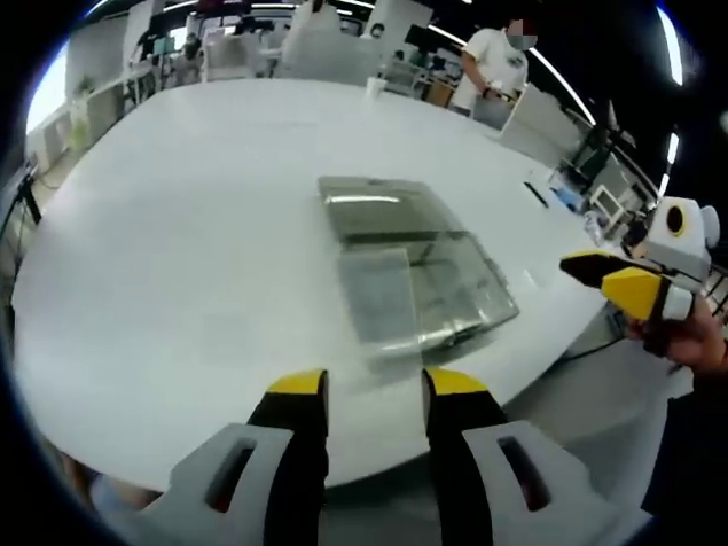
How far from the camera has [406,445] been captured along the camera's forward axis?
0.16 meters

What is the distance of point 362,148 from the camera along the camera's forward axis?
17.17 inches

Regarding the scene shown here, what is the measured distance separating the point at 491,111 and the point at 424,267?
4.806 ft

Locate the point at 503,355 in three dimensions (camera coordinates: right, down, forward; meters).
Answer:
(0.160, 0.096, 0.236)

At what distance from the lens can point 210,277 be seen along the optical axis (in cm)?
20.6

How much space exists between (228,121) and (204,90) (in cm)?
46.7

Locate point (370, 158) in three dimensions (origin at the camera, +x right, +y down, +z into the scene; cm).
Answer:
(1.1, -20.9, 41.5)

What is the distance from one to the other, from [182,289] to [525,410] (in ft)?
1.25

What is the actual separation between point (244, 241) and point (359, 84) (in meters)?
1.22

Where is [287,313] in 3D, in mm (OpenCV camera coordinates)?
(-69, 36, 209)

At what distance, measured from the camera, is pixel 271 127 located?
16.41 inches

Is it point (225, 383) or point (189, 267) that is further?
point (189, 267)

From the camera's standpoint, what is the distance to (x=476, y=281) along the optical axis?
0.27 meters

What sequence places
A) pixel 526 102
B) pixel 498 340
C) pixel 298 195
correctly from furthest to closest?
pixel 526 102 > pixel 298 195 > pixel 498 340

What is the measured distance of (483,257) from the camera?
0.846 ft

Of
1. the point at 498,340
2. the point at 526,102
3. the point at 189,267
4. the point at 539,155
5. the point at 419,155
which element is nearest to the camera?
the point at 189,267

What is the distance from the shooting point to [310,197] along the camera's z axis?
12.12 inches

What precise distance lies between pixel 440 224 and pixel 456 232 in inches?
1.43

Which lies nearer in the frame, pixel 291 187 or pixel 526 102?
pixel 291 187

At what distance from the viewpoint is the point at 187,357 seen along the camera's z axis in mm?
157

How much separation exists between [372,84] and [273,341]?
929mm

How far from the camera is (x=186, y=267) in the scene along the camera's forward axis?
20.2 cm

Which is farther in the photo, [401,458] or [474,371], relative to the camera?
[474,371]
